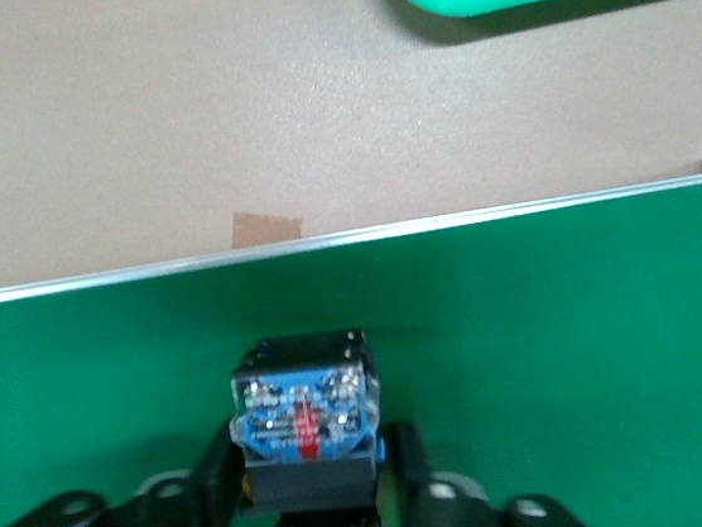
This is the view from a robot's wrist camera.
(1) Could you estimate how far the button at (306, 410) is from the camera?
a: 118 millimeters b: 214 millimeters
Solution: a: 118 millimeters
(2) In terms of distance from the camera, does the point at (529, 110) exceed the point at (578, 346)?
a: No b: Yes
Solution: b: Yes
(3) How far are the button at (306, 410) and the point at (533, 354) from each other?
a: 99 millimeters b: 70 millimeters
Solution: b: 70 millimeters
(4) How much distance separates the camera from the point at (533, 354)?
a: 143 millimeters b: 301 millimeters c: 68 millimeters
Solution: a: 143 millimeters
